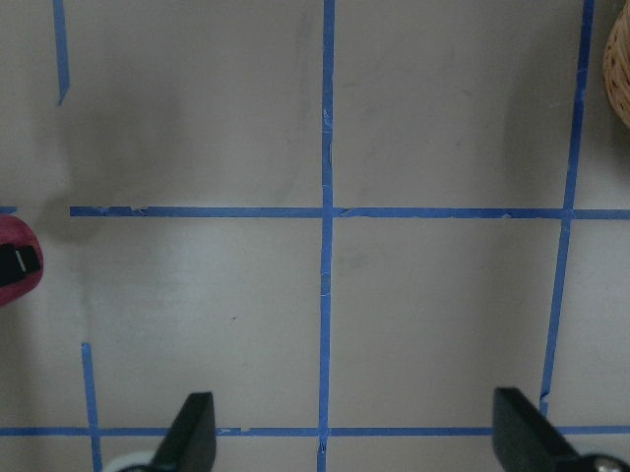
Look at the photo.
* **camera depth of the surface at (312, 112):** 42.8 cm
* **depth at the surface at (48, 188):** 43.8 cm
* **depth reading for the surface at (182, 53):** 41.6 cm
